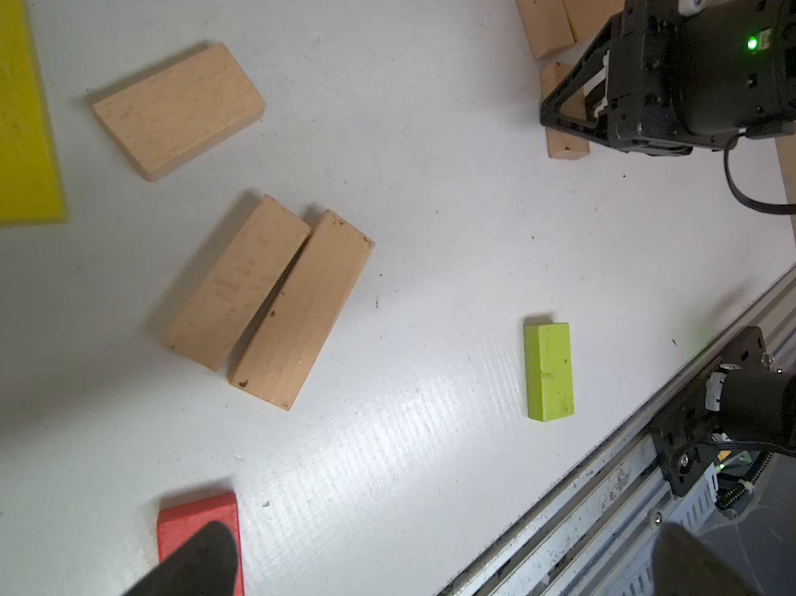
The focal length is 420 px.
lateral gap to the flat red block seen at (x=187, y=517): 10.4 cm left
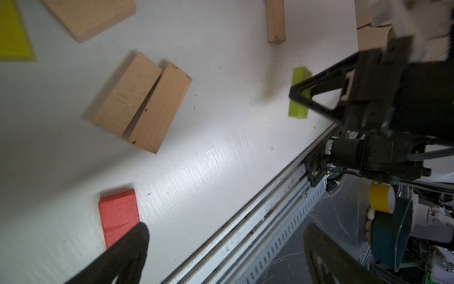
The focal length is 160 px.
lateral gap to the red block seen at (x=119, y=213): 10.0 cm left
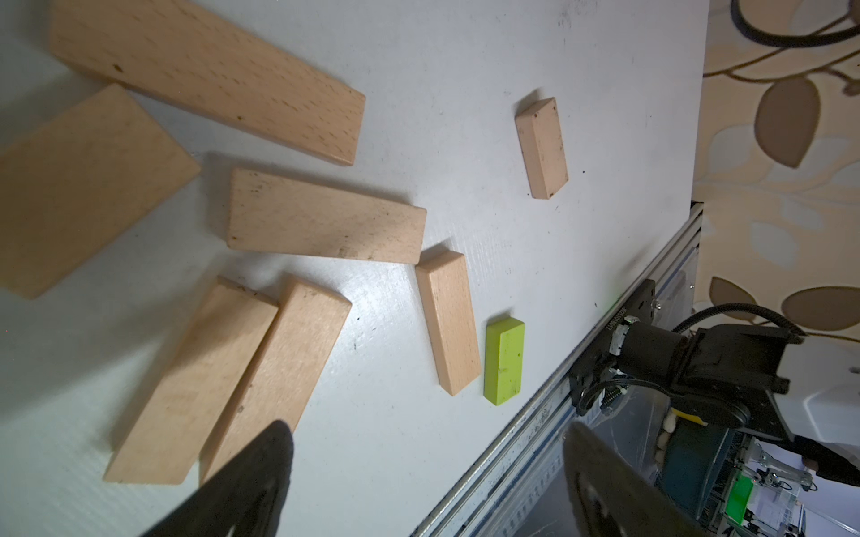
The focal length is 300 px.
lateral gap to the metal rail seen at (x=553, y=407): 13.3 cm right
